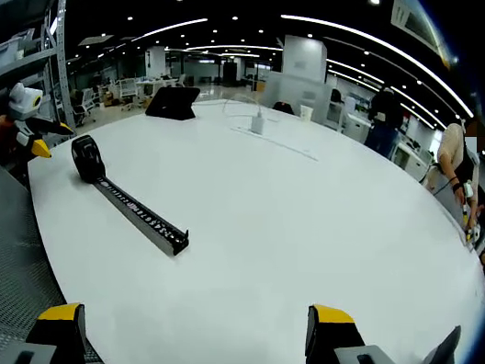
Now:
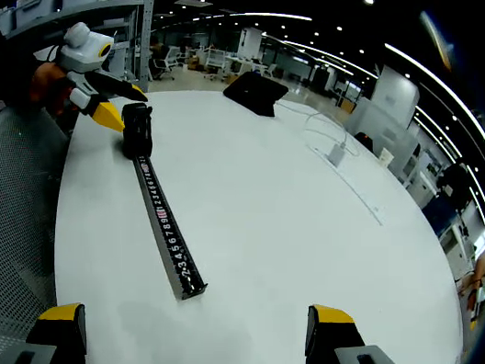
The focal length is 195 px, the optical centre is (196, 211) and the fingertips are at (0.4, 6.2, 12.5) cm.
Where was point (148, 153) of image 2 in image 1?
[103, 173]
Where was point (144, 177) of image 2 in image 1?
[108, 190]
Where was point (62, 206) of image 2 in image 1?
[45, 231]
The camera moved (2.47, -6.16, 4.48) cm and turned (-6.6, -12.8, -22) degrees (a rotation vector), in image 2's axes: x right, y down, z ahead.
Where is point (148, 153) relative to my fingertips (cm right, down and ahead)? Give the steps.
In image 1: (103, 173)
Lens distortion: too large to triangulate
Depth by eye ~ 30.8 cm
Right of the camera ~ -8.0 cm
Down from the camera ~ -9.6 cm
Offset = (right, down, depth) - fingertips = (-8.0, -9.6, 30.8) - (0.4, 6.2, 12.5) = (-8.4, -15.8, 18.3) cm
Between the fingers? no
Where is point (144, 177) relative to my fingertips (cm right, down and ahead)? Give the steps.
In image 1: (108, 190)
Lens distortion: too large to triangulate
Depth by eye ~ 26.6 cm
Right of the camera ~ -7.3 cm
Down from the camera ~ -4.7 cm
Offset = (right, down, depth) - fingertips = (-7.3, -4.7, 26.6) - (0.4, 6.2, 12.5) = (-7.7, -10.9, 14.1) cm
Between the fingers? no
